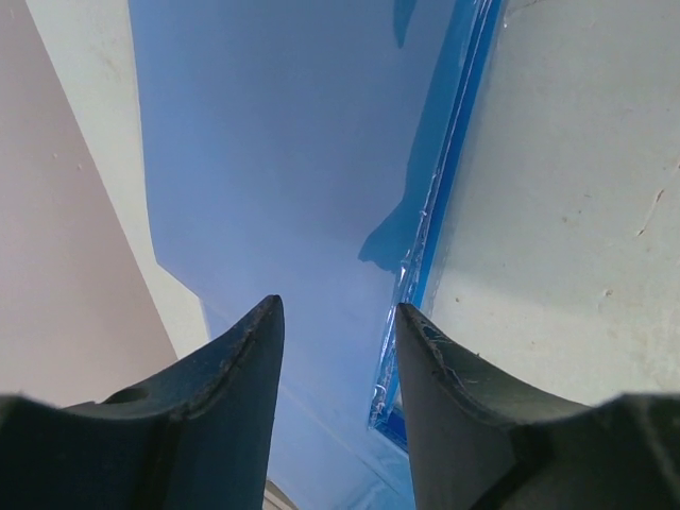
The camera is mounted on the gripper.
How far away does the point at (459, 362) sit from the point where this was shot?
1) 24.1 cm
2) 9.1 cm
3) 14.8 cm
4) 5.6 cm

2

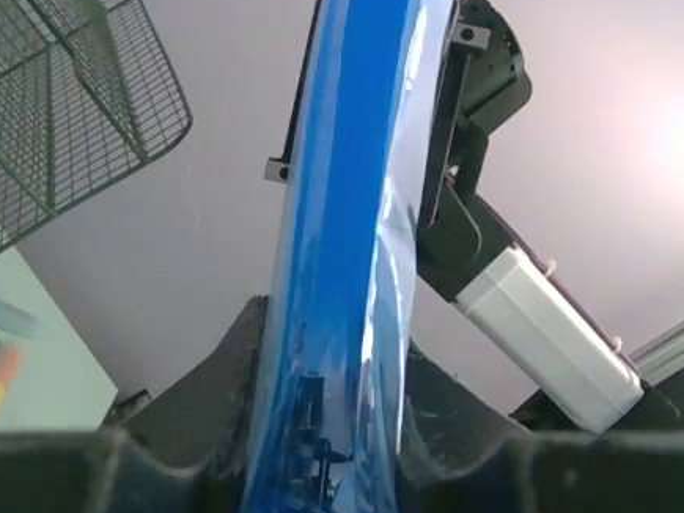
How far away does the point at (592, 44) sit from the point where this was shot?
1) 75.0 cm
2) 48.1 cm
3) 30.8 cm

1

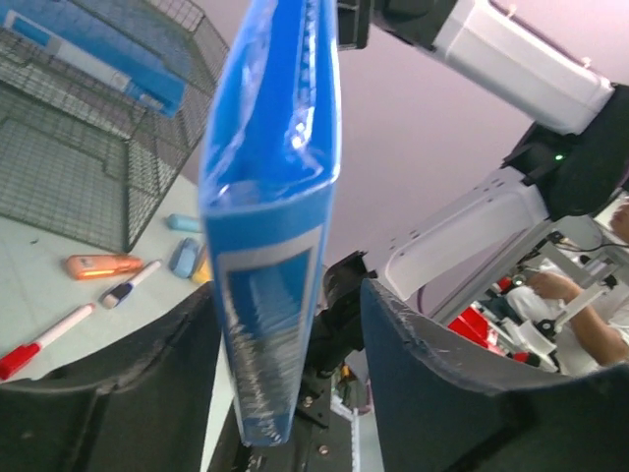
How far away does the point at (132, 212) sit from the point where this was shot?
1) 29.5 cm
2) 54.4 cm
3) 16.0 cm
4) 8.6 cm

2

